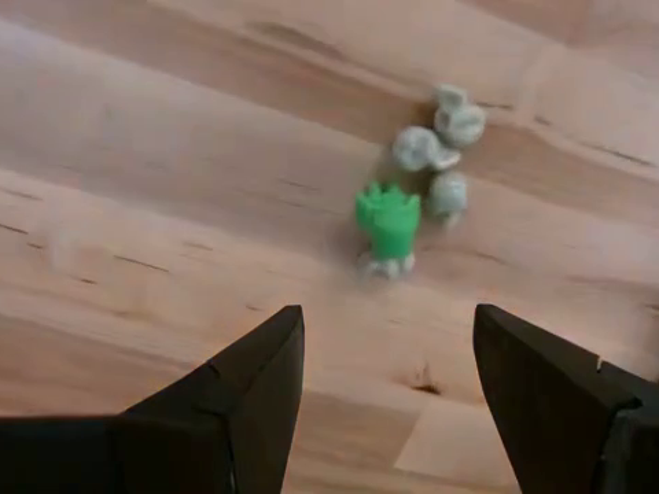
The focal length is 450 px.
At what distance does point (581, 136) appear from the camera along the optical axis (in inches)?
5.27

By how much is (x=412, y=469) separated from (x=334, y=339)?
0.260ft

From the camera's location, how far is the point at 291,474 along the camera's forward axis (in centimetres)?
19.9

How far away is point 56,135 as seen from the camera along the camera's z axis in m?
0.139

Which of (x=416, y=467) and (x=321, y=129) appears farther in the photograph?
(x=416, y=467)

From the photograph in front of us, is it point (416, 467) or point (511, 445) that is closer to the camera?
point (511, 445)

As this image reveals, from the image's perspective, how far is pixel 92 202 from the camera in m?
0.148

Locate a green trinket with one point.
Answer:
(386, 221)

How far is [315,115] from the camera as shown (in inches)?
5.28

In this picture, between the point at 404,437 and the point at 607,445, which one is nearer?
the point at 607,445

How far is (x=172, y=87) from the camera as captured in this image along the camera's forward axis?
13.2 cm

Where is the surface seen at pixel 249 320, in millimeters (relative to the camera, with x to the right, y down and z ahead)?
(-29, 27, 165)

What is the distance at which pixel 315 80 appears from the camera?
13.0 cm

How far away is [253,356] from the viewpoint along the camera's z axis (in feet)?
0.254

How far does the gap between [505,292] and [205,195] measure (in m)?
0.110

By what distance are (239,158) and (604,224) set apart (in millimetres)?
123

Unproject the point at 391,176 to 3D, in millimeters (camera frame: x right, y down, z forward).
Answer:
(20, -23, 141)

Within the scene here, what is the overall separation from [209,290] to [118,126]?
0.060 m
